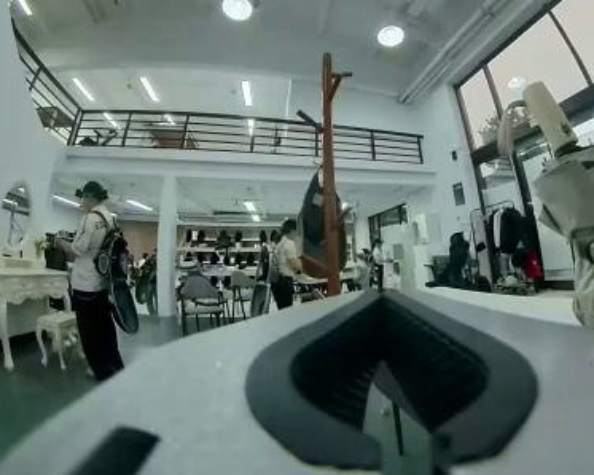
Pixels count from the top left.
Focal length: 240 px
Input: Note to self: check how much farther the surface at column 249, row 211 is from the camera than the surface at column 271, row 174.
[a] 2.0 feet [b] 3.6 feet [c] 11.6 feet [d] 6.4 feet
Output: b
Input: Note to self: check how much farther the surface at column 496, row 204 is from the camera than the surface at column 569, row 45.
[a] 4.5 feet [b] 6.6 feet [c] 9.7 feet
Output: b
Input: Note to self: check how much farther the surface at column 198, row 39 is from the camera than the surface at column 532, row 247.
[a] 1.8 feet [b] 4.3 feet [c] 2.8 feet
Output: b
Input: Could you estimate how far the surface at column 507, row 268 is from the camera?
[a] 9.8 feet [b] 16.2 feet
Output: a
